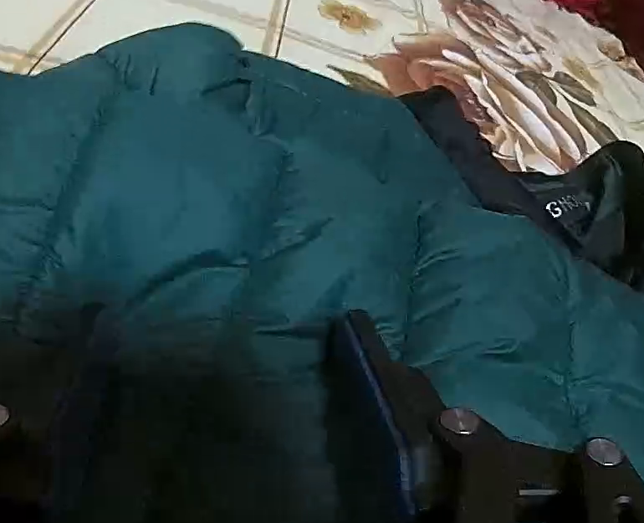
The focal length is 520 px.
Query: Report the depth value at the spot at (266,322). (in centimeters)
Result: It's 11.3 centimeters away.
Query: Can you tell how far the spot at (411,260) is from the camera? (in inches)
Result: Its depth is about 5.4 inches.
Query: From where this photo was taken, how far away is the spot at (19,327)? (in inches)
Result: The depth is 3.6 inches.
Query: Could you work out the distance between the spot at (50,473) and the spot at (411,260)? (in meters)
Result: Just about 0.102 meters.
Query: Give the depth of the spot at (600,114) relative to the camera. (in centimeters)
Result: The camera is 41.0 centimeters from the spot at (600,114).
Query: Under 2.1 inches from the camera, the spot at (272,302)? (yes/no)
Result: No
